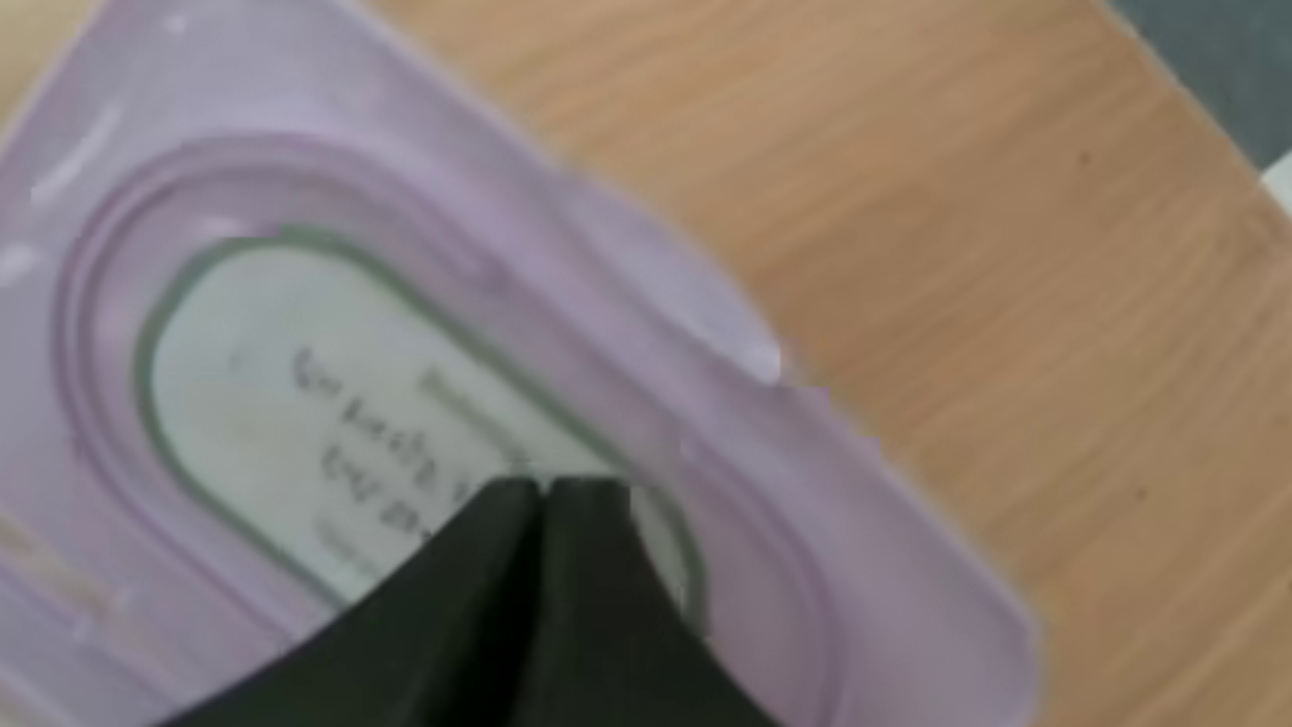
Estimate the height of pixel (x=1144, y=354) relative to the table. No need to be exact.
0.00 meters
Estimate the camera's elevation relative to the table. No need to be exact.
0.21 meters
